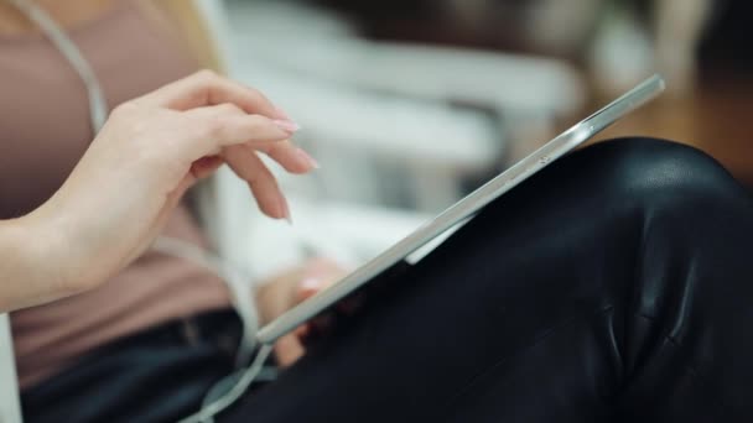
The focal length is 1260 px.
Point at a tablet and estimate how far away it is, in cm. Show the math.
Pixel: (461, 209)
Opposite edges: (260, 339), (661, 79)
Apparent span = √((661 - 260)² + (339 - 79)²) = 478 px
Real span ≈ 23.0 cm
Depth = focal length · real span / apparent span = 1260 · 23.0 / 478 = 60.6 cm
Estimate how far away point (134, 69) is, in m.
0.836
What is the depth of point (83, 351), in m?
0.752
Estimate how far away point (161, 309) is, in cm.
79.0
